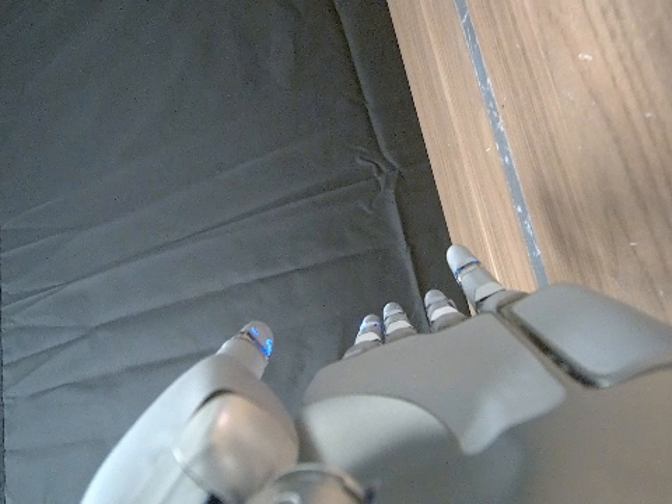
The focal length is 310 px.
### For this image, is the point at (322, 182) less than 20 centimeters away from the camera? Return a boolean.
False

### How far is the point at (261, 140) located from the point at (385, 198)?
23.5 centimeters.

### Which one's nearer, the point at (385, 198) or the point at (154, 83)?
The point at (385, 198).

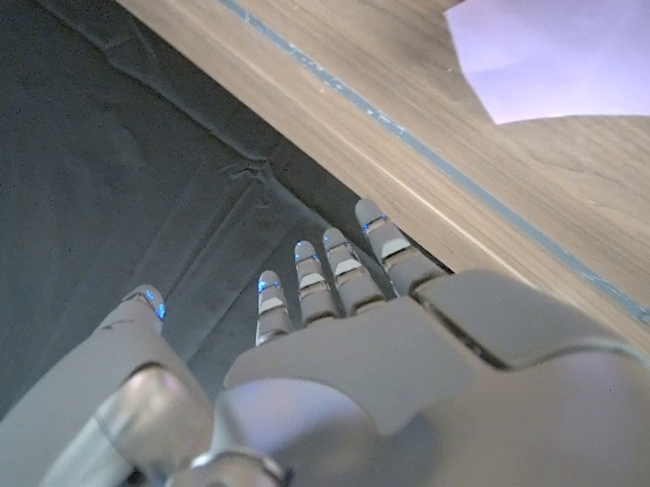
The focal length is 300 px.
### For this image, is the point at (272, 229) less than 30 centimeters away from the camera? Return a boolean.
False

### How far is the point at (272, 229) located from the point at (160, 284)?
22.9 centimeters.

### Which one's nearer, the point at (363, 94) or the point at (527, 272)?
The point at (363, 94).

